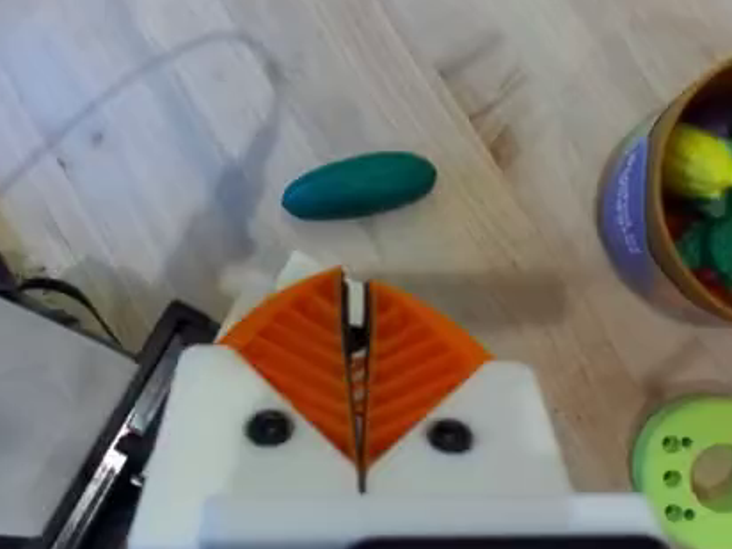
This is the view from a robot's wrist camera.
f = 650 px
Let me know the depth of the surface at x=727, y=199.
about 0.311 m
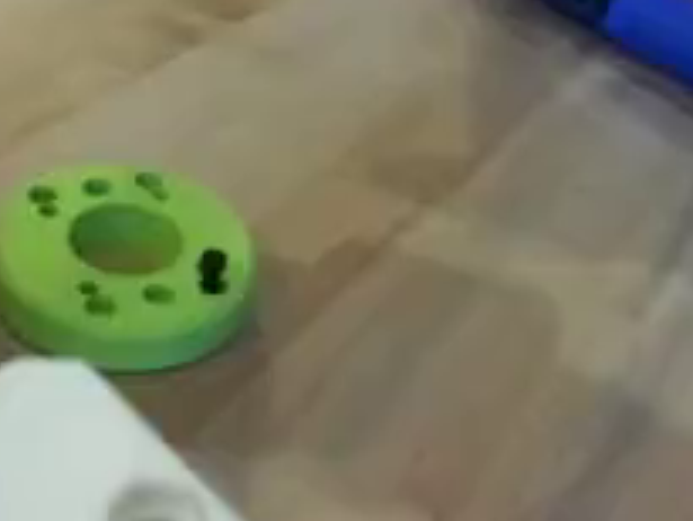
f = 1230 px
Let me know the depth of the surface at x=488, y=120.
about 0.553 m
